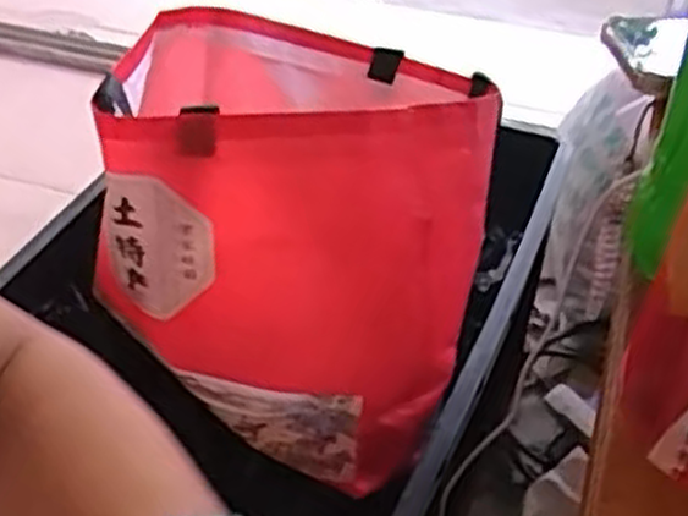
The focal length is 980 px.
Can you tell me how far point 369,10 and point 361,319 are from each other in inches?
57.42

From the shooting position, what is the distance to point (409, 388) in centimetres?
72.8

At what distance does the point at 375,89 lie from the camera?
2.824ft

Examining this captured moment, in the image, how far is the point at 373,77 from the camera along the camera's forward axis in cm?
85.8

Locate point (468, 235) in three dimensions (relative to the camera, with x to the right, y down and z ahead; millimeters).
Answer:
(93, -17, 743)

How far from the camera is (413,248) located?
0.695 metres

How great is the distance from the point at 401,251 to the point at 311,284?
6.9 cm

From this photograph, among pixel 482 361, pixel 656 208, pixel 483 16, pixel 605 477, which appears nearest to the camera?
pixel 605 477

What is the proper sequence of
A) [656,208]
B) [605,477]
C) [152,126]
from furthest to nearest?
[152,126] > [656,208] > [605,477]

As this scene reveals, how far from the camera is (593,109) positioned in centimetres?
126.0

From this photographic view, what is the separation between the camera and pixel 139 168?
0.618m

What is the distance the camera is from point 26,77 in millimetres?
1801

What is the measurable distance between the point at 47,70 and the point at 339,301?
128.6 cm

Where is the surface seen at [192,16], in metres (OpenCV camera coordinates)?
(-0.118, -0.188, 0.751)

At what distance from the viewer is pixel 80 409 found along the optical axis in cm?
27.3

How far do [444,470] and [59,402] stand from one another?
504 mm

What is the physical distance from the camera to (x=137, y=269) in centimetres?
66.5

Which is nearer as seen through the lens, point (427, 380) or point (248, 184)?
point (248, 184)

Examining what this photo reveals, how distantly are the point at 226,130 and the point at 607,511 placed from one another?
37.8cm

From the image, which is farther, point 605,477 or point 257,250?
point 257,250

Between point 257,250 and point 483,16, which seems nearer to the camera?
point 257,250

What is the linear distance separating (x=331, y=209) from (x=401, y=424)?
0.595 feet

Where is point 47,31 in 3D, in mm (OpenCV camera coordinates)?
(-557, -425, 1797)
